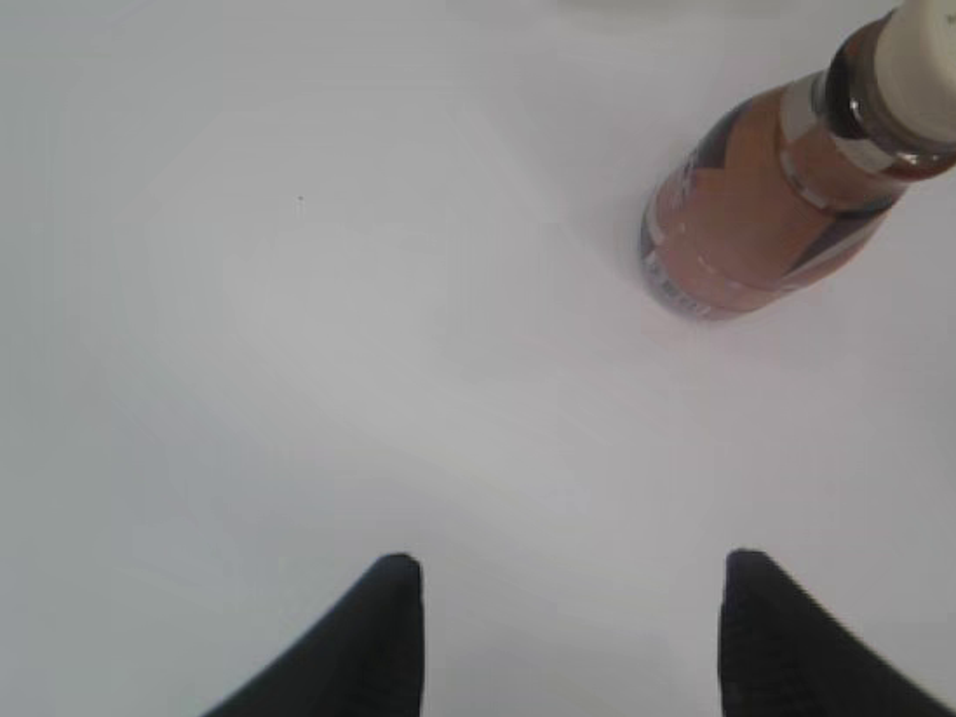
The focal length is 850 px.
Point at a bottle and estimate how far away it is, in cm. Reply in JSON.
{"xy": [791, 183], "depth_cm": 21.4}
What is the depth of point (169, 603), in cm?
27.4
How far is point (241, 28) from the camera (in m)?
0.30
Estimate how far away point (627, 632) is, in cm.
30.1
